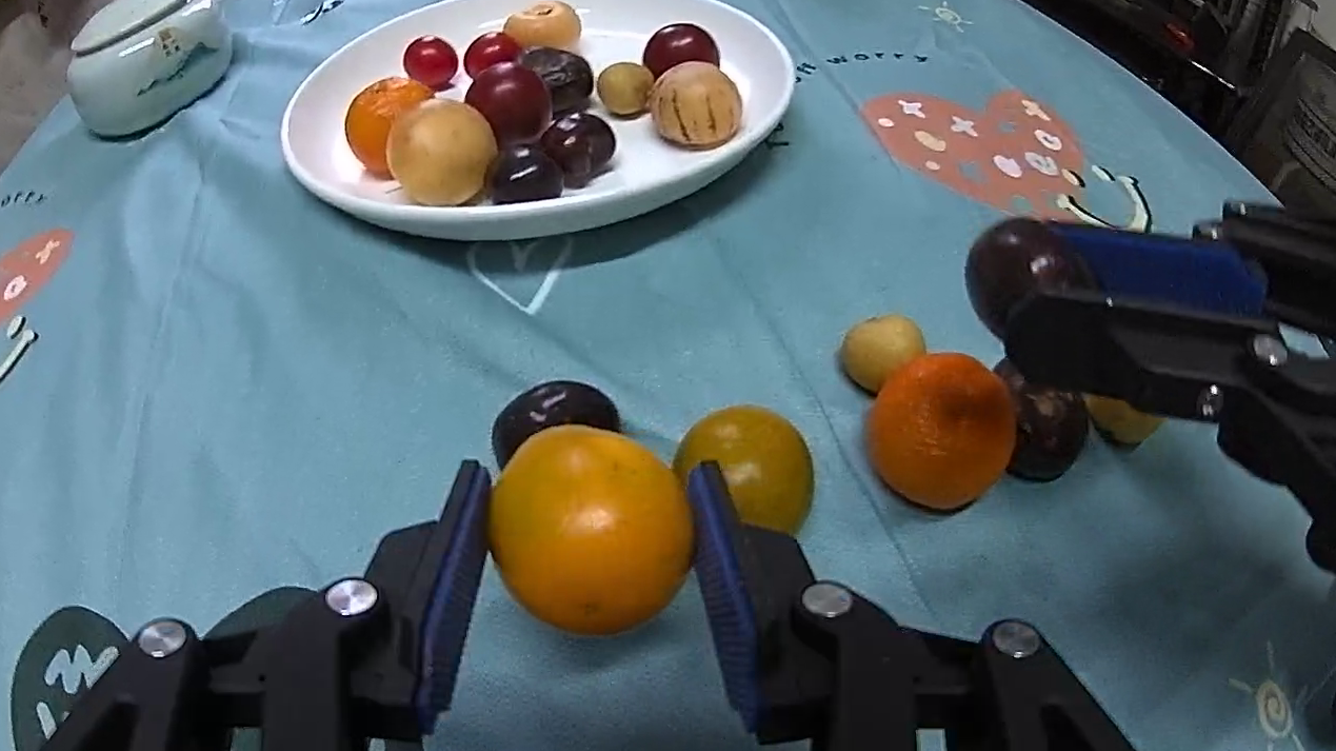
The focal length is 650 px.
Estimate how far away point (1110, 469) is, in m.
0.16
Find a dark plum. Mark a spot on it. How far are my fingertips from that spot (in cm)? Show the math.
Where the fingertips would meet: at (585, 479), depth ≈ 13.1 cm
Dark plum: at (551, 408), depth ≈ 17.3 cm
Ahead = object depth − fingertip depth = 17.3 − 13.1 = 4.2 cm
Right of the fingertips ≈ -0.9 cm
Down from the fingertips ≈ -0.9 cm
Distance = √(ahead² + right² + down²) = √(4.2² + (-0.9)² + (-0.9)²) = 4.4 cm
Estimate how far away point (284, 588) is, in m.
0.16
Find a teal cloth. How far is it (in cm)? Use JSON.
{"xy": [219, 329], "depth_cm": 22.9}
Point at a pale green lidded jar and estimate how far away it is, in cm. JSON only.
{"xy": [151, 71], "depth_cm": 34.4}
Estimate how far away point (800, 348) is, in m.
0.21
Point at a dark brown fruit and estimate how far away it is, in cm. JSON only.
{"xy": [1045, 434], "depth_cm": 16.0}
